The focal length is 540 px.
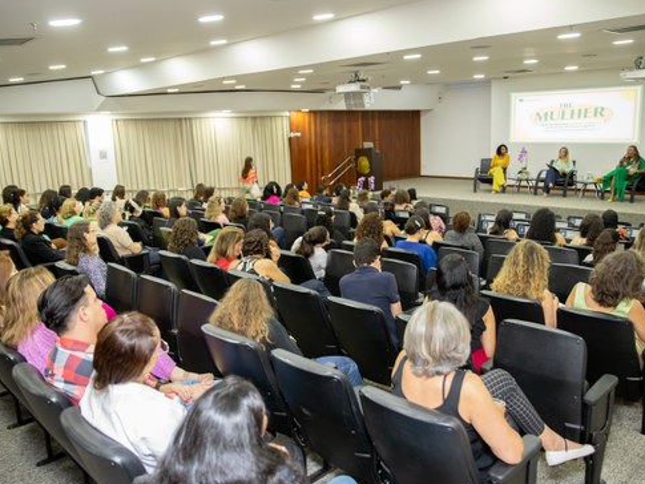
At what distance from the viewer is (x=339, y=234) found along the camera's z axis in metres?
7.23

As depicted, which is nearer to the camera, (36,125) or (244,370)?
(244,370)

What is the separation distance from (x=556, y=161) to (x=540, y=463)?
13.0 metres

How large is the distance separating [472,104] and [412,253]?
47.4 ft

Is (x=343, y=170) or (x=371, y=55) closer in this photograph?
(x=371, y=55)

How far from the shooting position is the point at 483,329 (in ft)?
10.6

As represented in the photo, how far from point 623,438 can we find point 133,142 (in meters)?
13.2

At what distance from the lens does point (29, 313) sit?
3064 millimetres

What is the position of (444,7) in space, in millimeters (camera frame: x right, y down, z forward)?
(1412, -2708, 6238)

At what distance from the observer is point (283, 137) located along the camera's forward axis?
1704cm

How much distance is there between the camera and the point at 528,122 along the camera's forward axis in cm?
1534

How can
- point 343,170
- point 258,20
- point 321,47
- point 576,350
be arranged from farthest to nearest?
point 343,170 > point 321,47 > point 258,20 > point 576,350

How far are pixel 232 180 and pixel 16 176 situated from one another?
5610mm

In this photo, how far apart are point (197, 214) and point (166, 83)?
3.02m

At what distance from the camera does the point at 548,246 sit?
5322 millimetres

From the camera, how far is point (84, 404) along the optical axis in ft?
7.32

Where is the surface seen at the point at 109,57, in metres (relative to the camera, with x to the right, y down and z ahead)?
(-3.28, -2.84, 8.48)

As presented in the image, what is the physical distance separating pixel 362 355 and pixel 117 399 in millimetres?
1864

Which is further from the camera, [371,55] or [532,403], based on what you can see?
[371,55]

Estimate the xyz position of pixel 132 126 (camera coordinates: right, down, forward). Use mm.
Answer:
(-4840, -2932, 13988)

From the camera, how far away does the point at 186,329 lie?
11.7 feet

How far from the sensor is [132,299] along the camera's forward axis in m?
4.25

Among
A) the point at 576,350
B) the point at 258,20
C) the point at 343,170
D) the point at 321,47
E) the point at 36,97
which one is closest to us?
the point at 576,350
